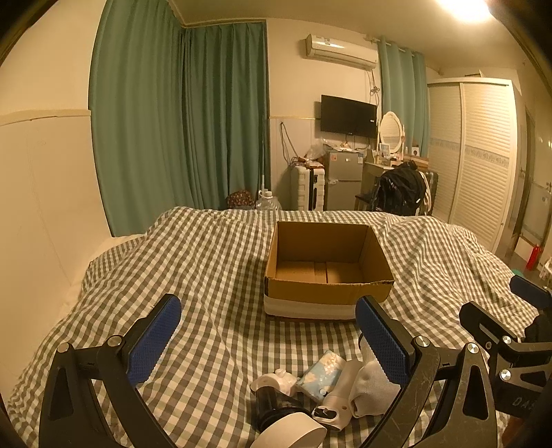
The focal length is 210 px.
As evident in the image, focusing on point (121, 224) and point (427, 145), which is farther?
point (427, 145)

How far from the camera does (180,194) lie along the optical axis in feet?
6.001

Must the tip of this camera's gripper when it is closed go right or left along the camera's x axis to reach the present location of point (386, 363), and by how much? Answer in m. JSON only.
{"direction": "right", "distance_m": 0.050}

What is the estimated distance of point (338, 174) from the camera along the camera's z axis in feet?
6.246

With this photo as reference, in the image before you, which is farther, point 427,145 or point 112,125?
point 427,145

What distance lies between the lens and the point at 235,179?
2.324 m

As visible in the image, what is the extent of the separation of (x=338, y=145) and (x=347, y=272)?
2.065 m

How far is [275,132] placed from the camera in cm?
205.2

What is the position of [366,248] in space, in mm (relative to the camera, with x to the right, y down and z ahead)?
(217, 29, 434)

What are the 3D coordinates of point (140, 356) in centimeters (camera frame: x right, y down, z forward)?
(-4.9, 4.7, 6.2)

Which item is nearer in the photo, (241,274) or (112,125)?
(241,274)

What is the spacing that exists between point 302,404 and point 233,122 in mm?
2332

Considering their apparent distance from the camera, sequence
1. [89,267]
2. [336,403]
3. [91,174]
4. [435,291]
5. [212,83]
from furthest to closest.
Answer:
[212,83]
[91,174]
[89,267]
[435,291]
[336,403]

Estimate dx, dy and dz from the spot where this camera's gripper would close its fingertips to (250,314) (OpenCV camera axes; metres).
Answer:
(-0.031, 0.107, 0.234)

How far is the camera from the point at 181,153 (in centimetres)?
191.9

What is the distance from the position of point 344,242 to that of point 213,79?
7.451 ft

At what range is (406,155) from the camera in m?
2.001

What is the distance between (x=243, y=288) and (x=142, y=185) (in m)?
1.062

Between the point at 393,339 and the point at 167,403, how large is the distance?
213 mm

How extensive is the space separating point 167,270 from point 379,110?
2704mm

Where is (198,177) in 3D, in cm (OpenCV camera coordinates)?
(-74.7, -63.7, 216.4)

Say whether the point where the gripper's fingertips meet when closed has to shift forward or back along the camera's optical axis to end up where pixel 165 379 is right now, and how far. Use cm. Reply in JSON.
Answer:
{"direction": "forward", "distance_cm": 4.2}

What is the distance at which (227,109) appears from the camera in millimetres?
1951

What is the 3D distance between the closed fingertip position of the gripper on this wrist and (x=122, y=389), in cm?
10.1

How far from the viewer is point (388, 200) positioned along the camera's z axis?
1349 mm

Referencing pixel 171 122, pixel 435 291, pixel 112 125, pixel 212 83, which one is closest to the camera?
pixel 435 291

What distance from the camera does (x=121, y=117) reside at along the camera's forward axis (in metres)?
0.782
